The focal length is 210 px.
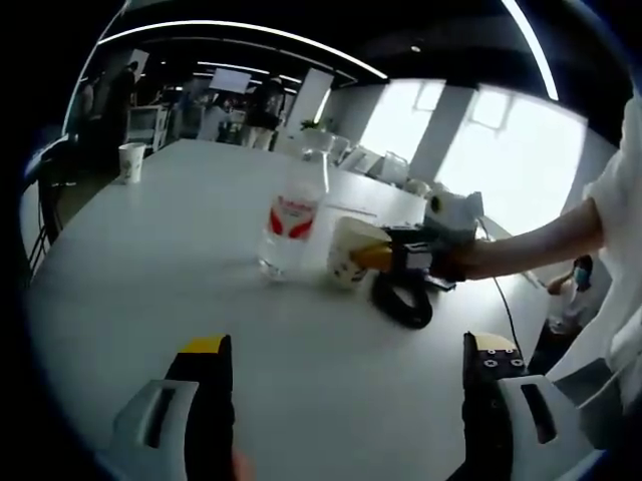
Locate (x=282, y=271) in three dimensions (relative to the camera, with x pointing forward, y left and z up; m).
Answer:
(0.248, 0.071, -0.029)

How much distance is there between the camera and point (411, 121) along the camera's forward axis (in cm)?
304.4

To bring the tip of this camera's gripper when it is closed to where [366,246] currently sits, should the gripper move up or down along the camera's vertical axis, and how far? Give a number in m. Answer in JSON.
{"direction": "up", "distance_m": 0.051}

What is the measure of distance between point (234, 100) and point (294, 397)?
342.0 cm

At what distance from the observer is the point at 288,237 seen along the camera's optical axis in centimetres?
22.0

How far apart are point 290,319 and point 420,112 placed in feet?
12.429

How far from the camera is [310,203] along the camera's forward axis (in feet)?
0.678

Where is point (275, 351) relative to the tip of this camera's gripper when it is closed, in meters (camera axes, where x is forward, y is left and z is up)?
(0.048, 0.058, -0.046)

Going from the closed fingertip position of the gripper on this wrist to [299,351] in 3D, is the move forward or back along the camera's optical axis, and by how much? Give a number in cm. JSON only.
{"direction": "forward", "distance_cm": 5.9}

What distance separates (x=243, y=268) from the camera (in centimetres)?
24.6

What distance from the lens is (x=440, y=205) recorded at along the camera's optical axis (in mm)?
266

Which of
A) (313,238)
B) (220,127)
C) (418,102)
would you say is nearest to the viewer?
(313,238)

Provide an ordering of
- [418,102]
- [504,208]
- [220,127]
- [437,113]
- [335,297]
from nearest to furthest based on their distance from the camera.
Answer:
[335,297], [504,208], [220,127], [437,113], [418,102]

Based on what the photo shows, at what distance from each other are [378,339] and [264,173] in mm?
567

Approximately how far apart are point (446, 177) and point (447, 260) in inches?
106.54

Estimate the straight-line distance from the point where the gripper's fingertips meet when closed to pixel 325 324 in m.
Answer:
0.108

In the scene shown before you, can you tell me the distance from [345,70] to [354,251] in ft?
18.441

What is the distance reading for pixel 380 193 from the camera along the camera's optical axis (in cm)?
95.2

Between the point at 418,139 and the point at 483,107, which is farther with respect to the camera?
the point at 418,139

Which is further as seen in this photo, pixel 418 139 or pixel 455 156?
pixel 418 139

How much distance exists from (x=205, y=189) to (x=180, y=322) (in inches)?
13.01

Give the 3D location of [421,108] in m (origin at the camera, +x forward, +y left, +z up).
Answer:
(2.837, -1.350, 2.322)

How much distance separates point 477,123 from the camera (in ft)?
6.583

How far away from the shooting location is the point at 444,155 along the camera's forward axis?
2.490m

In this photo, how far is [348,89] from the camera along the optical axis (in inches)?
182.22

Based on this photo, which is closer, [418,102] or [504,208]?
[504,208]

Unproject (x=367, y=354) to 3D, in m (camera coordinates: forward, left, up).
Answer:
(0.207, -0.028, -0.116)
